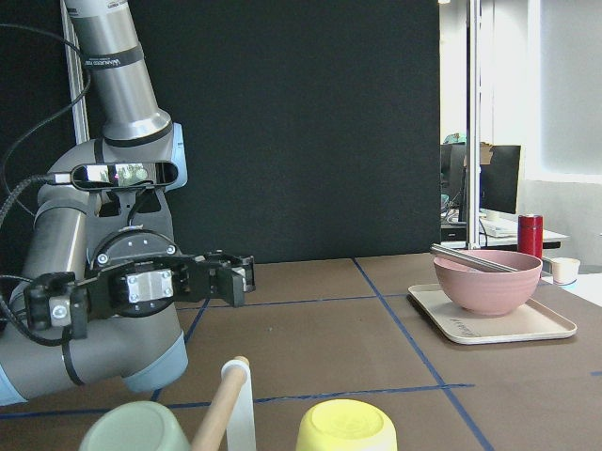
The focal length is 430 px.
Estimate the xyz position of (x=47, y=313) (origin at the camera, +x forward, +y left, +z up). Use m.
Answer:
(0.298, 0.175, -0.061)

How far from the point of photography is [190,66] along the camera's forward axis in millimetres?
1283

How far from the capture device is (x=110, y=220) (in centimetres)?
41.5

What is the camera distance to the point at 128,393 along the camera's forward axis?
2.013ft

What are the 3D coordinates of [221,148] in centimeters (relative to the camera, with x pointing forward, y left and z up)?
(132.0, 24.5, 22.8)

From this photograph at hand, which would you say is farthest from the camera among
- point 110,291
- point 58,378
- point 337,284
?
point 337,284

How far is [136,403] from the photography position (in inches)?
10.39

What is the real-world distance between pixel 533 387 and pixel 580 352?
149 millimetres

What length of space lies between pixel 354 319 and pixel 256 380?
275 mm

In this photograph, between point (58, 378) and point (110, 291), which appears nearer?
point (110, 291)

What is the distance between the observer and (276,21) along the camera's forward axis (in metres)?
1.279

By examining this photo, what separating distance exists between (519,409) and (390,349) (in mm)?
222

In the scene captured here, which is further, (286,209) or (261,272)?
(286,209)

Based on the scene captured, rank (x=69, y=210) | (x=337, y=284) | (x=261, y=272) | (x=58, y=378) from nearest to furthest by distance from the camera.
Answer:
(x=58, y=378) → (x=69, y=210) → (x=337, y=284) → (x=261, y=272)

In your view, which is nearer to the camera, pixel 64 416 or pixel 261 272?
pixel 64 416

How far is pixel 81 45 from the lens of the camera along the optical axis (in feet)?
2.208

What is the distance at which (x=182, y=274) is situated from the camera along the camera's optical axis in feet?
1.153

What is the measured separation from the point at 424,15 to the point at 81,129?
3.548 ft

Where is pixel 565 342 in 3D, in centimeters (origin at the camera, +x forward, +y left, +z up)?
(69.6, -42.3, -19.0)

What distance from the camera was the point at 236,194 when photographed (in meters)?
1.339

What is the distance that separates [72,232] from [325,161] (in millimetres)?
863

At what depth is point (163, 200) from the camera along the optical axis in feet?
1.390

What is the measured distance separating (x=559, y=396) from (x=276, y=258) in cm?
92.1
